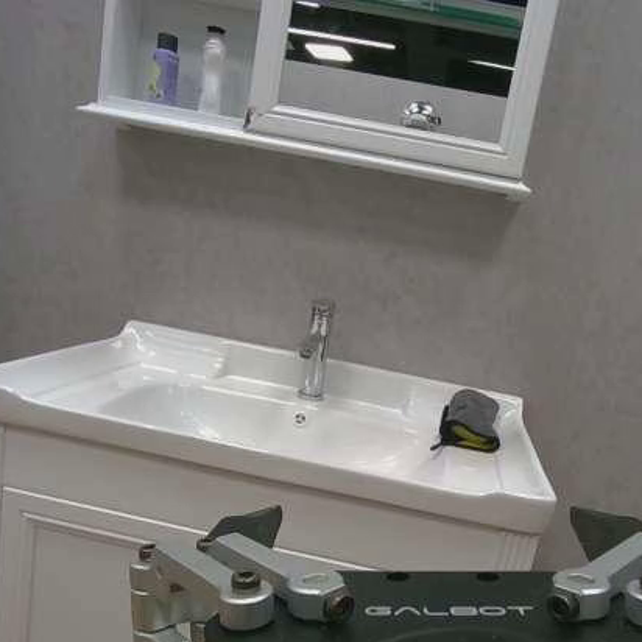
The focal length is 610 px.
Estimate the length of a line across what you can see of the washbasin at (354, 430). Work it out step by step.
Actual size ~ 79.1 cm
Opposite edges: (11, 362), (541, 468)
Apparent size = sqrt((541 - 11)**2 + (468 - 362)**2) = 540 px
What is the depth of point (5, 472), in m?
0.81
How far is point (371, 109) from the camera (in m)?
1.05
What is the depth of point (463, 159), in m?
1.02
